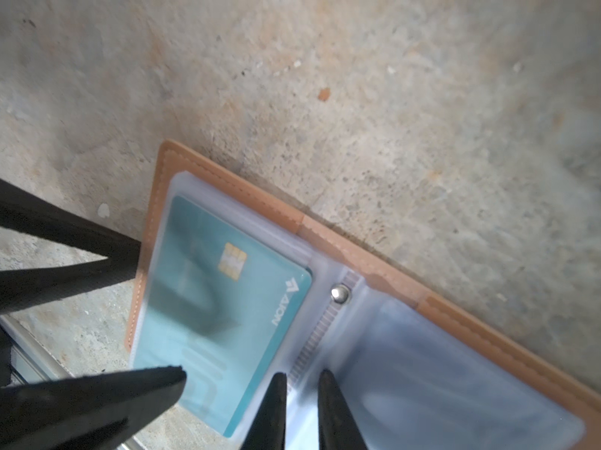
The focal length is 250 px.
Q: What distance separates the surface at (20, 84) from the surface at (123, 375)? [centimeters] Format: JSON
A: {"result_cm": 15.3}
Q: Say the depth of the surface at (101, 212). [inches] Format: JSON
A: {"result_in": 5.0}
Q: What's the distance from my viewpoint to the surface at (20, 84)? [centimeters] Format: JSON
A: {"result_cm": 13.1}
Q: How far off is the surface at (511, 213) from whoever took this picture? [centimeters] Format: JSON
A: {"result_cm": 6.7}
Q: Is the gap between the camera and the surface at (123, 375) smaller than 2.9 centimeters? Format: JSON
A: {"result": false}
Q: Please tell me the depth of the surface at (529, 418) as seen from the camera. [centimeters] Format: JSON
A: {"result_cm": 7.1}
